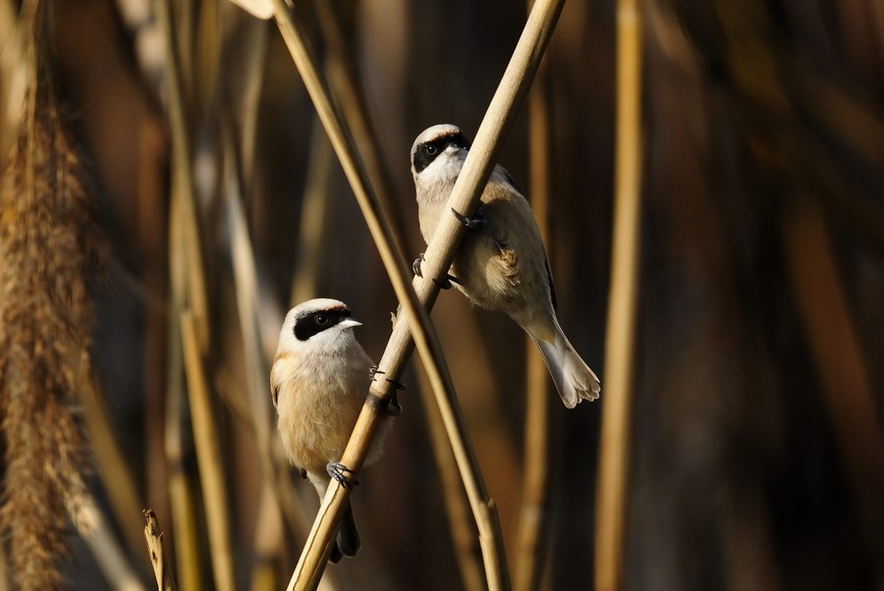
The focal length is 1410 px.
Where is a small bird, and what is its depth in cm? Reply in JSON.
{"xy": [498, 255], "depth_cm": 44.4}
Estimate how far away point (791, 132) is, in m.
0.56
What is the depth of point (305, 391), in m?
0.54
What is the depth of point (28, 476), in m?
0.48
